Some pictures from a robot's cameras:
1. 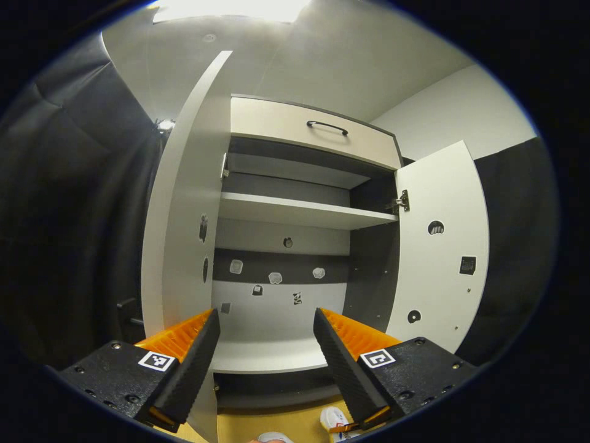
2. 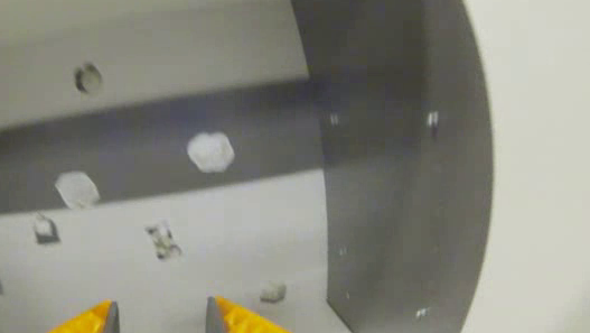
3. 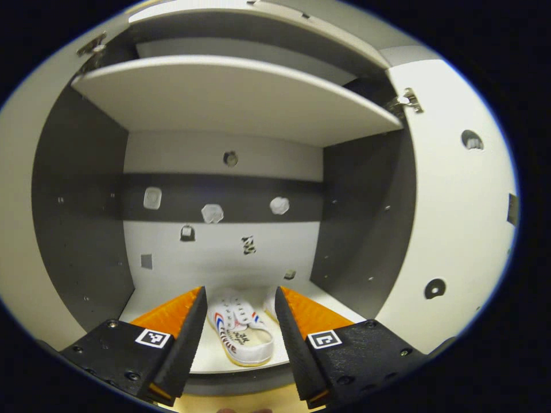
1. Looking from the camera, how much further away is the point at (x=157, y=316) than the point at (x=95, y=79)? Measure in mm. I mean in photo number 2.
The point at (x=157, y=316) sits 67 millimetres further back.
